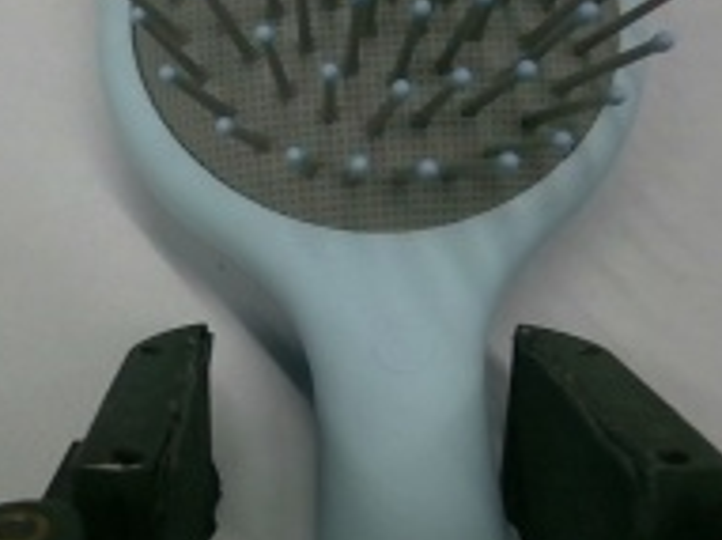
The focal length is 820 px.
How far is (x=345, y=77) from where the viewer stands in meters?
0.093

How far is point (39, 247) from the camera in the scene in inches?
4.71

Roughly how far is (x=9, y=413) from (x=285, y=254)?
0.172ft

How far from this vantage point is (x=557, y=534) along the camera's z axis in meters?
0.082

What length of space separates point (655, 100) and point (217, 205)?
0.072 meters

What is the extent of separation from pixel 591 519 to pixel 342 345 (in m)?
0.031

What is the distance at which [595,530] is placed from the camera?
75 mm

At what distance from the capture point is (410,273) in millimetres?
92

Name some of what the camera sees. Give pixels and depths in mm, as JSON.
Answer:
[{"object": "hairbrush", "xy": [398, 436], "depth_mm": 87}]

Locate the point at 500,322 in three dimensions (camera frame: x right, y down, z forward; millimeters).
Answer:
(19, 7, 114)

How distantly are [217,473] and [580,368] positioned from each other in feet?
0.186

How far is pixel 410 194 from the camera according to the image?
94 mm

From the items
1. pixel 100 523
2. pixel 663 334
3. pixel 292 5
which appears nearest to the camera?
pixel 100 523

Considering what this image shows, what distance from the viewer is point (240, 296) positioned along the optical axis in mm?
121

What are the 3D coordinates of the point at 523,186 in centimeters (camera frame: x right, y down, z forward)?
(1.8, -0.9, 9.5)

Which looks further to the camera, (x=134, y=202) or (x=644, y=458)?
(x=134, y=202)

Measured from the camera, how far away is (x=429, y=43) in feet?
0.306

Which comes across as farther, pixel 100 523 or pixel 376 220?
pixel 376 220
